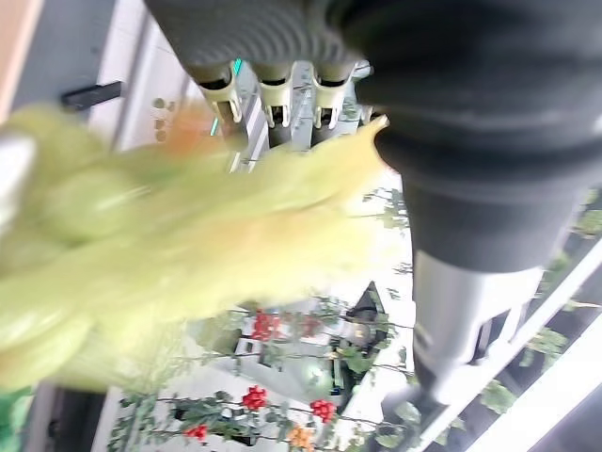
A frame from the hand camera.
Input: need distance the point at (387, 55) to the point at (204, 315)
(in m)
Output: roughly 0.098 m
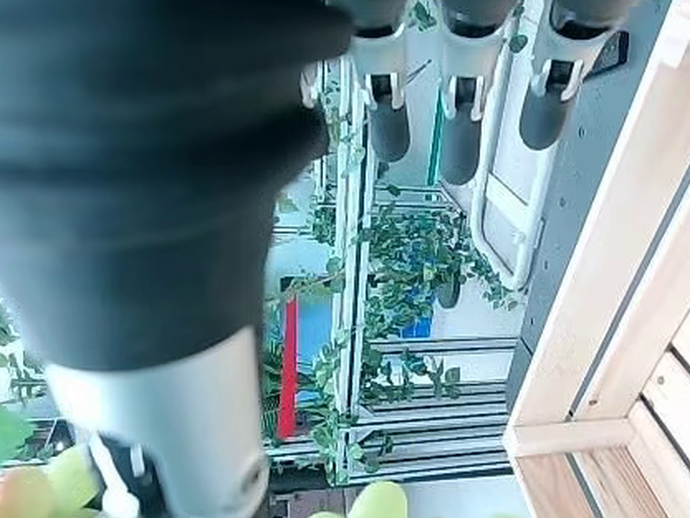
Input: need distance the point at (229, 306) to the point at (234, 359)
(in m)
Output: roughly 0.008 m
